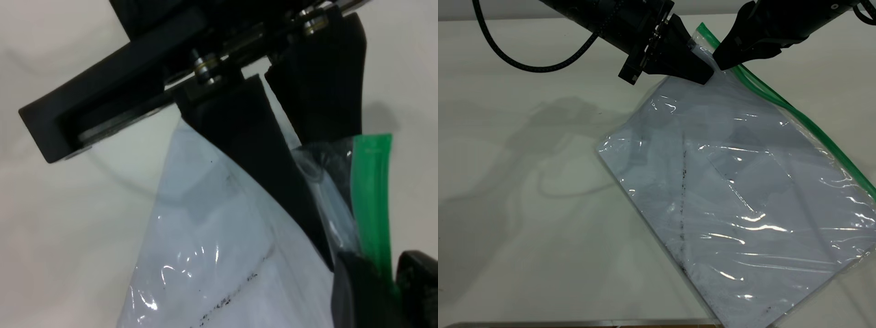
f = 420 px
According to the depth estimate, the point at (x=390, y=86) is 28.5 cm from the camera.
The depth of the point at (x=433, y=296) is 10.6 cm.
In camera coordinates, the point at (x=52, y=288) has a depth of 30.4 cm.
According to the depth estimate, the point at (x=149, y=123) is 32.2 cm from the camera.
